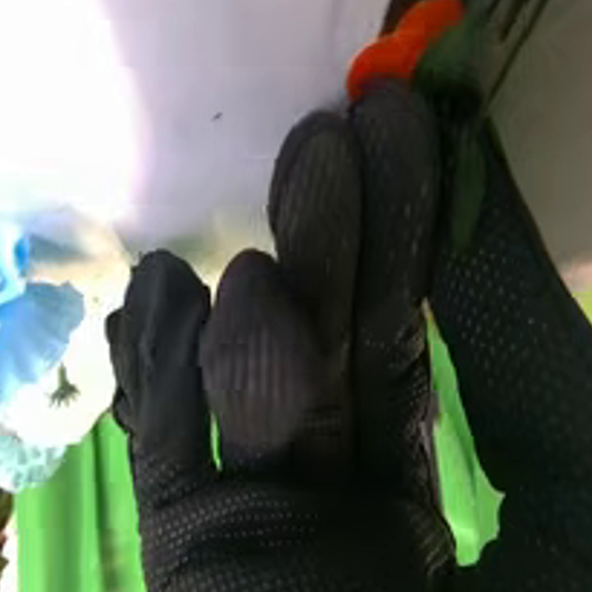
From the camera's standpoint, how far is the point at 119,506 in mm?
1132

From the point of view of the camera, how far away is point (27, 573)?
1.057 meters

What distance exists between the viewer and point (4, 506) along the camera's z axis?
222.8 cm

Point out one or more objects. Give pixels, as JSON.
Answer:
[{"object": "green leaf", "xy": [466, 192]}]

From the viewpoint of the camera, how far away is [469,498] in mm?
1178

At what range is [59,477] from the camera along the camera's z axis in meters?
1.109

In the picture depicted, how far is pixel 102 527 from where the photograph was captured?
1.111 meters

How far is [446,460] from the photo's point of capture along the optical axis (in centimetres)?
119.2
